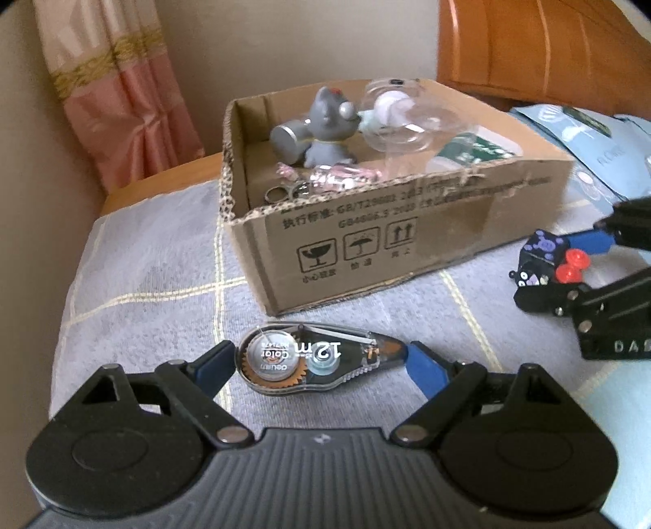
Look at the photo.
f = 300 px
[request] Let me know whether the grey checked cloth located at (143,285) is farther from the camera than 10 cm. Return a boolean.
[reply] true
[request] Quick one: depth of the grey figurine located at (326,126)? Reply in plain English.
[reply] The depth is 22.1 cm.
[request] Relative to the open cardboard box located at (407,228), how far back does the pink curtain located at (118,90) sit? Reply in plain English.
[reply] It's 21.3 cm deeper.
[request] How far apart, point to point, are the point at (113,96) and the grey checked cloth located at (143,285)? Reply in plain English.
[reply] Straight line: 43.3 cm.
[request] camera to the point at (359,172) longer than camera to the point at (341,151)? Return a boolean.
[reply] false
